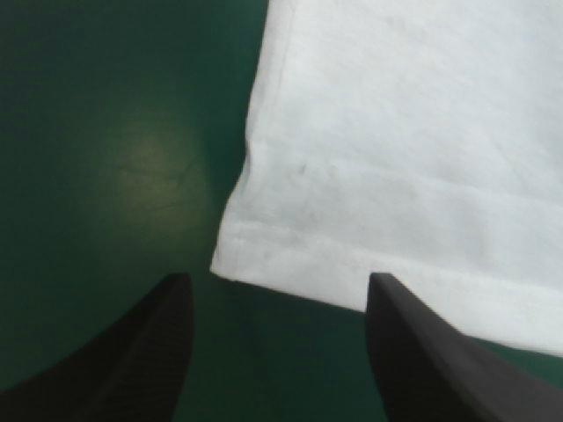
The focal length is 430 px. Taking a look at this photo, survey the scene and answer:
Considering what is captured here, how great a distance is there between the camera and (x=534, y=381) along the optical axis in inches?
2.76

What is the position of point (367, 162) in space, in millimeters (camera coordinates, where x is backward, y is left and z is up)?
(-143, -29, 9)

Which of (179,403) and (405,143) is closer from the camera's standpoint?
(405,143)

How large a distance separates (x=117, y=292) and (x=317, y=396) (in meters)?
0.088

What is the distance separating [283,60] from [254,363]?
0.378 ft

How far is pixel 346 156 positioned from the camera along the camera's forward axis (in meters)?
0.142

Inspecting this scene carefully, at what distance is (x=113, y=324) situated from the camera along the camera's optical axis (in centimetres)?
8.9

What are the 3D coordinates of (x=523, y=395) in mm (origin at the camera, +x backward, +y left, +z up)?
(-65, -36, -31)

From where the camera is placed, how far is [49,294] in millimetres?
170

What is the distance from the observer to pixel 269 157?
143 millimetres

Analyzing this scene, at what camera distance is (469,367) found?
0.074 metres

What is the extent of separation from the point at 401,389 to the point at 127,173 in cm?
11.0

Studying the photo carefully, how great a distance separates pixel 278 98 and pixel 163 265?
0.075 m

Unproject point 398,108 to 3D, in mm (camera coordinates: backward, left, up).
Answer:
(-137, -38, 25)

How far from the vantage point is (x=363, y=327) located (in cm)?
16.4

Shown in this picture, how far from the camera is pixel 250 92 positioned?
140 millimetres

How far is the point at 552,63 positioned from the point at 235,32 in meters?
0.095

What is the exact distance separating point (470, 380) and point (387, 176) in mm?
82

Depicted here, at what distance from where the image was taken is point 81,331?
0.175 metres

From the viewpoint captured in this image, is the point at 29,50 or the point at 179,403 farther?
the point at 179,403
